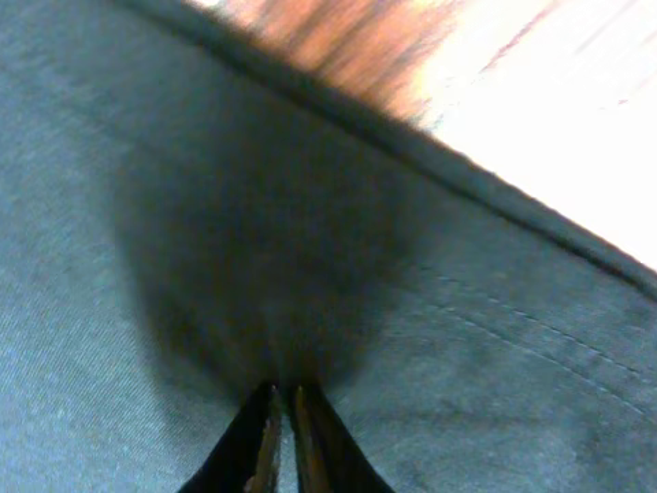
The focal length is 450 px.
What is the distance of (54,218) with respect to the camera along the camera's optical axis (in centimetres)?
7.3

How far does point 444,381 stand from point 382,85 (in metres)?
0.06

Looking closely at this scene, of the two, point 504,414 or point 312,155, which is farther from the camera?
point 504,414

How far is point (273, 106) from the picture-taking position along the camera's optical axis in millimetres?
64

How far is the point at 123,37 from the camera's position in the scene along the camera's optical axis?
6.1 cm

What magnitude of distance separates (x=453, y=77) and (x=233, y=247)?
43 mm

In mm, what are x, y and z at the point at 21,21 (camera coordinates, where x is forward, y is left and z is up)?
(60, 45, 33)

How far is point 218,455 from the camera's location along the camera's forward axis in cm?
6.1

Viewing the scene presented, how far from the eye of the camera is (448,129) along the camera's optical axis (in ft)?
0.22

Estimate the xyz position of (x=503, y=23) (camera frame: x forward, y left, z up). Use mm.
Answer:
(61, -23, 30)

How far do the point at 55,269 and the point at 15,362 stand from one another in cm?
3.1

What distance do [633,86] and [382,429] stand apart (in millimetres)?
74

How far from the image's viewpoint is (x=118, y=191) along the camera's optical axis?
0.07 m

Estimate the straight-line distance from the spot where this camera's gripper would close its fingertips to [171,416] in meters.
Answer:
0.03

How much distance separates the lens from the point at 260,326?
0.271 feet

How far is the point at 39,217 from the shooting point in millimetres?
73

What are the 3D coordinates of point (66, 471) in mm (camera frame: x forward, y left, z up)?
(111, 70, -60)

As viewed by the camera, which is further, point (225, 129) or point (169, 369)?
point (169, 369)

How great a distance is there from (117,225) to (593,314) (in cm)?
8.3

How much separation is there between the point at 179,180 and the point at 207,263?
0.02m

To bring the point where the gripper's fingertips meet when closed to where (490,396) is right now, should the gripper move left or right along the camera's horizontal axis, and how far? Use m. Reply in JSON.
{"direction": "right", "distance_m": 0.041}

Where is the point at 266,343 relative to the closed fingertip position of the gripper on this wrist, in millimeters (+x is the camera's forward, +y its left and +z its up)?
(-10, 3, 16)

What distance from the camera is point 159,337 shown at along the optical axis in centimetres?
8.5
